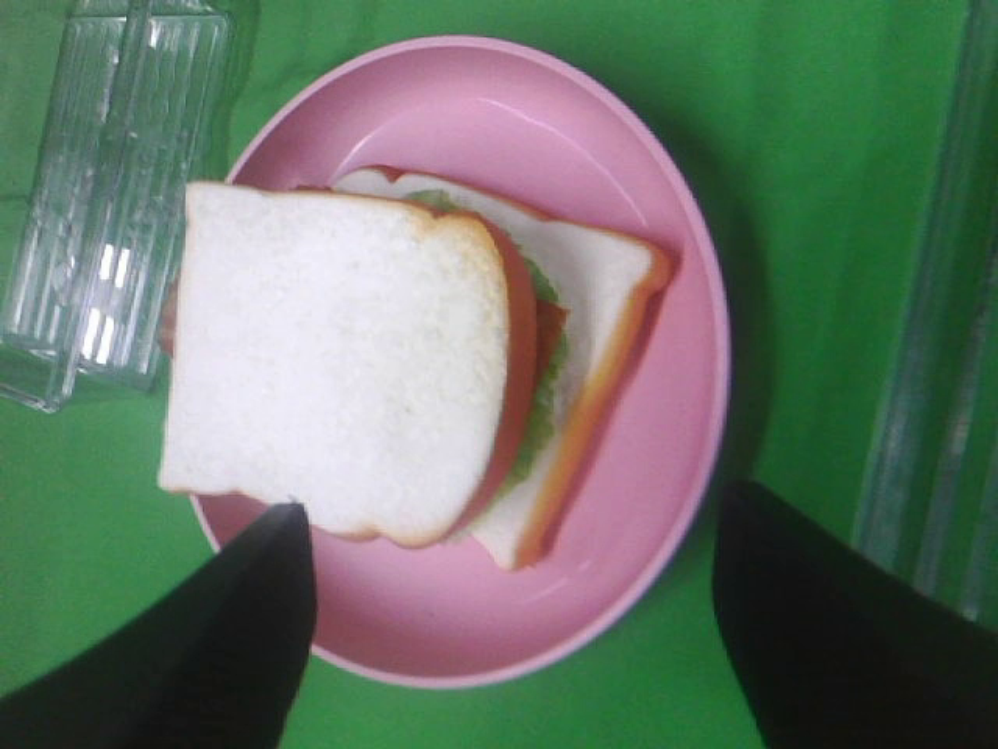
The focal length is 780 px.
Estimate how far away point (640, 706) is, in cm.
24.2
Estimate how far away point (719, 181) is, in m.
0.241
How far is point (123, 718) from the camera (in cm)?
6.5
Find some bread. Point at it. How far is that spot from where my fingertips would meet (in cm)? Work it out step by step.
Where the fingertips would meet: pixel (500, 547), depth ≈ 12.0 cm
Bread: pixel (351, 378), depth ≈ 23.5 cm
Forward = object depth − fingertip depth = 23.5 − 12.0 = 11.5 cm
Right of the fingertips ≈ -4.5 cm
Down from the fingertips ≈ -2.1 cm
Distance = √(forward² + right² + down²) = √(11.5² + (-4.5)² + (-2.1)²) = 12.5 cm
